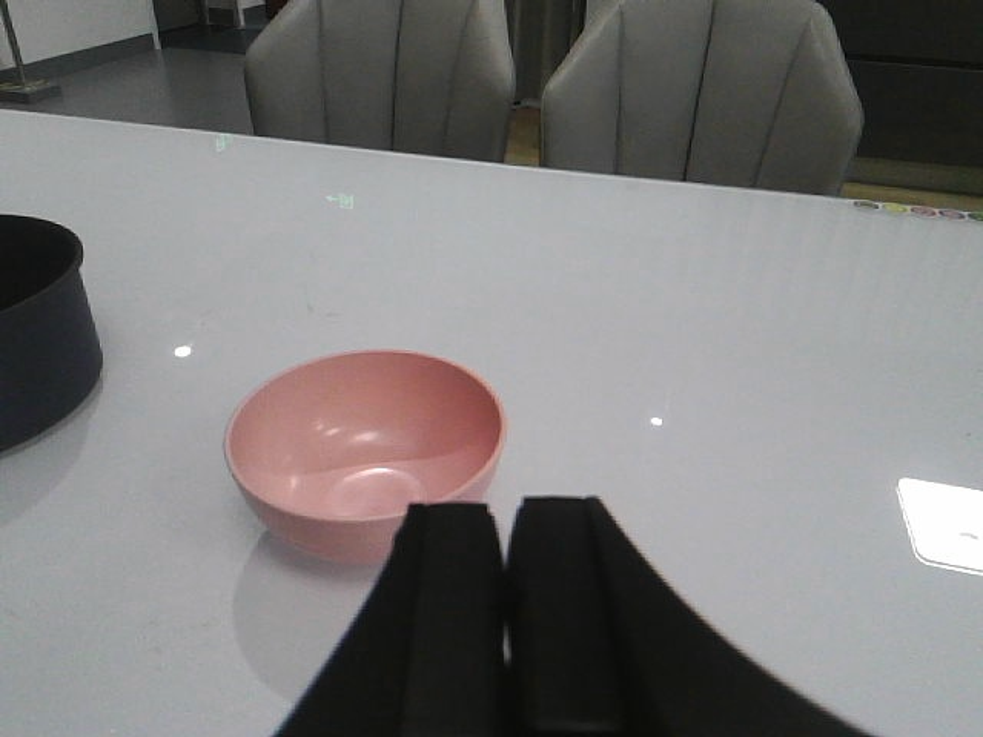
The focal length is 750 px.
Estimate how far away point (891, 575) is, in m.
0.374
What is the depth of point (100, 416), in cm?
46.0
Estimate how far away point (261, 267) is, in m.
0.642
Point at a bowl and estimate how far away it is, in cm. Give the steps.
Location: (349, 438)
Edges: (256, 513), (477, 376)
Size in the image = √((477 - 256)² + (513 - 376)²) = 260 px
Real size ≈ 13.2 cm
Depth = focal length · real size / size in the image = 750 · 13.2 / 260 = 38.1 cm
